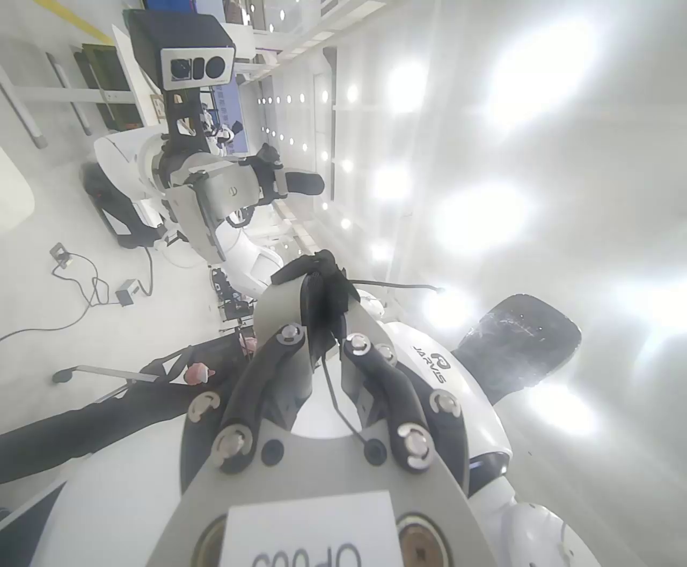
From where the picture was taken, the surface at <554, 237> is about 2.99 m away.
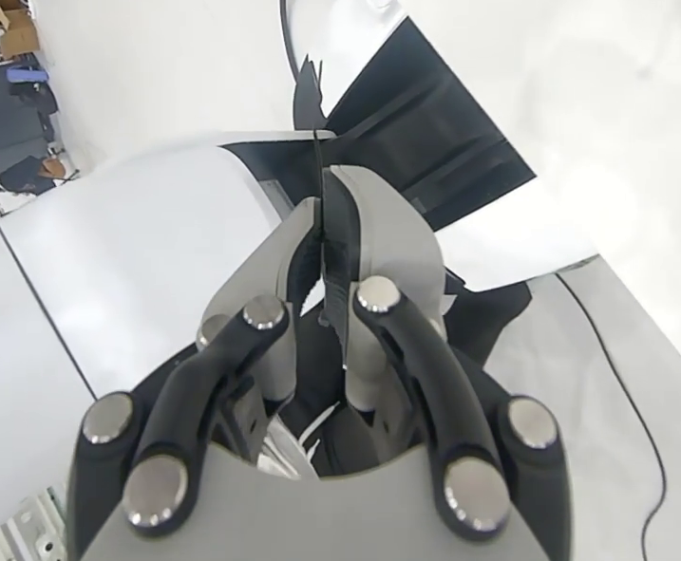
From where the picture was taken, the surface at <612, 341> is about 1.04 m away.
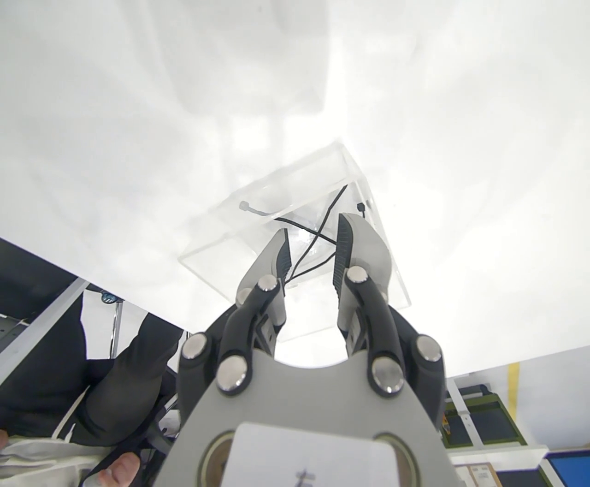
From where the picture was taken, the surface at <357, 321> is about 0.08 m away.
